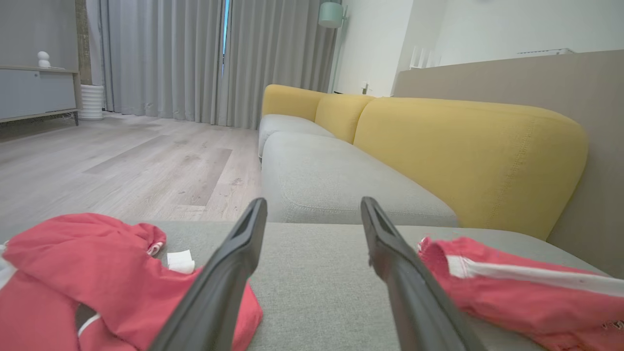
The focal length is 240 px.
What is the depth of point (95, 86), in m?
2.303
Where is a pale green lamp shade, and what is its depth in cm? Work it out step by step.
Pixel: (331, 14)
Edges: (318, 14), (343, 15)
Size in pixels = √((343 - 318)² + (15 - 14)²) = 25 px
Real size ≈ 29.6 cm
Distance from the camera = focal length × real size / size in pixels = 240 × 29.6 / 25 = 284.2 cm
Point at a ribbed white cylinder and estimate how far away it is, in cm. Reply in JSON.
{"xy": [91, 101], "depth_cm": 230.7}
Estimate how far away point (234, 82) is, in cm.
322.6
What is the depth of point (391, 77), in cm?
182.2
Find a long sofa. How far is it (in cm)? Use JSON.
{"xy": [331, 181], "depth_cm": 70.5}
